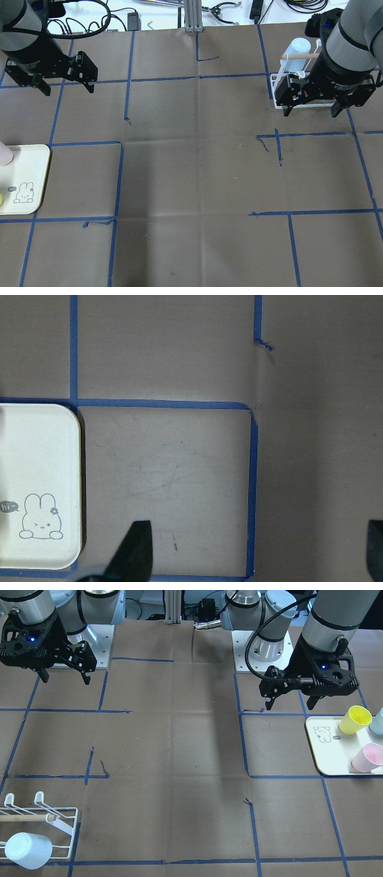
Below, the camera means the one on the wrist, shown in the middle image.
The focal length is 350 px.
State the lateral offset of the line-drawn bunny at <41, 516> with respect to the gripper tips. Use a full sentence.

With respect to the gripper tips, the lateral displacement of the line-drawn bunny at <41, 516> is 277 millimetres to the left.

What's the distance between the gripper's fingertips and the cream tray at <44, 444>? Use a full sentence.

The gap from the gripper tips to the cream tray at <44, 444> is around 409 millimetres.

